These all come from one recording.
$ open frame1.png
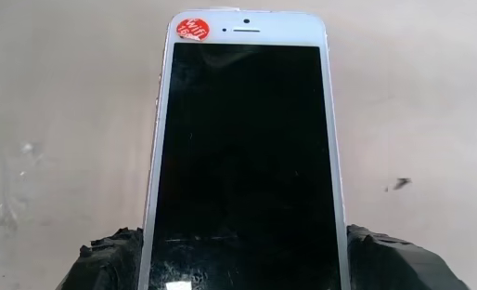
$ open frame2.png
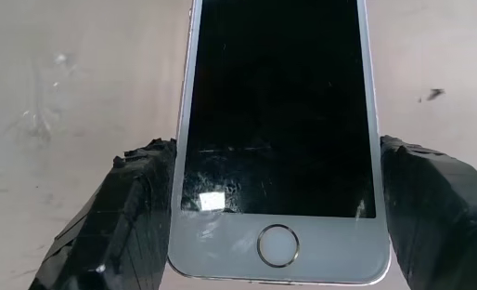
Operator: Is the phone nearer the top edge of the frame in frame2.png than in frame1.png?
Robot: yes
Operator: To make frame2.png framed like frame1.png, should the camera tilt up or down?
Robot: up
